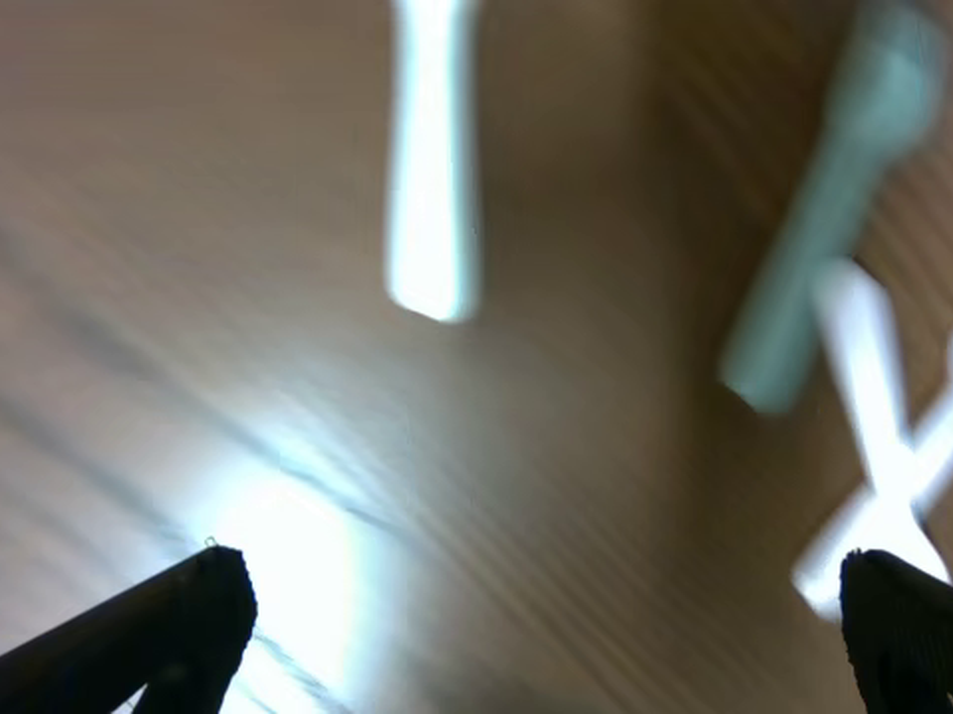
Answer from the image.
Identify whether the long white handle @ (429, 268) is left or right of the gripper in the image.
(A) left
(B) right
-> A
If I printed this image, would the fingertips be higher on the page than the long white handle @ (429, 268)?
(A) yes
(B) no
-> B
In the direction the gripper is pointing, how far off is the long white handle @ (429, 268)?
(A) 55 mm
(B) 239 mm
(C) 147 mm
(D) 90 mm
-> C
